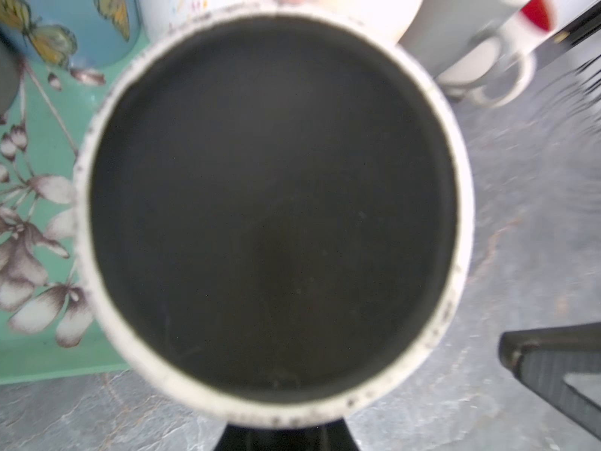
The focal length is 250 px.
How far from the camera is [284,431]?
6.2 centimetres

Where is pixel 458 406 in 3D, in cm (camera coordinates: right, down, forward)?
(13.0, 14.0, 21.5)

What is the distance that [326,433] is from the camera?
61mm

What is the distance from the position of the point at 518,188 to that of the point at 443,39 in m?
0.20

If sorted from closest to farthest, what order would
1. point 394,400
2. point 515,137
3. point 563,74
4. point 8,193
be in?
point 8,193 < point 394,400 < point 515,137 < point 563,74

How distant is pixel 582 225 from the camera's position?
1.145ft

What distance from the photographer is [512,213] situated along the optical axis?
30.0cm

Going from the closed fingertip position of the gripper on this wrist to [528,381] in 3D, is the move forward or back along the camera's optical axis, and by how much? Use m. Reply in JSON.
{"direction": "forward", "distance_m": 0.018}

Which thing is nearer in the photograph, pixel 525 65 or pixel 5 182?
pixel 5 182

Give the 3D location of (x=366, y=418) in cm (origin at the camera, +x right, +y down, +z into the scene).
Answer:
(4.6, 12.9, 18.2)

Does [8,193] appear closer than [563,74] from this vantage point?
Yes

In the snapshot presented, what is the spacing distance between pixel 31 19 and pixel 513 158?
45.0cm

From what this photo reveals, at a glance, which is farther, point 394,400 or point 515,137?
point 515,137

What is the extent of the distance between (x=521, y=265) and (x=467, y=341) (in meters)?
0.12

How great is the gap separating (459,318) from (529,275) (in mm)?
119

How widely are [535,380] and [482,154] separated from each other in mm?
261

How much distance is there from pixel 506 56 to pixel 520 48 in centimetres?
8.0

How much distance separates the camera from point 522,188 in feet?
1.05

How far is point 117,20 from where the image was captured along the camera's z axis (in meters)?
0.15

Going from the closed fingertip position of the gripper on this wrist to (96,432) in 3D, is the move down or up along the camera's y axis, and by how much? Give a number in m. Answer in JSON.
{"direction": "down", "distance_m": 0.050}

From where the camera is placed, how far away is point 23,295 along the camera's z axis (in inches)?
4.83

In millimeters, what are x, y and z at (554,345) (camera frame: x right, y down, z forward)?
(108, 48, 113)

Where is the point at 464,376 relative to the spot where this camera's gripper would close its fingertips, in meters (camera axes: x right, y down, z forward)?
(0.146, 0.070, 0.129)

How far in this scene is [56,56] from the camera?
0.14m

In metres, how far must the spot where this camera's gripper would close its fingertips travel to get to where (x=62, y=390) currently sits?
0.13

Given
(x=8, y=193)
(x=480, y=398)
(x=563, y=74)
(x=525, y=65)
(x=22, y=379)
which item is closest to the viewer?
(x=22, y=379)

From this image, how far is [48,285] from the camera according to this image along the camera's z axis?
0.418 feet
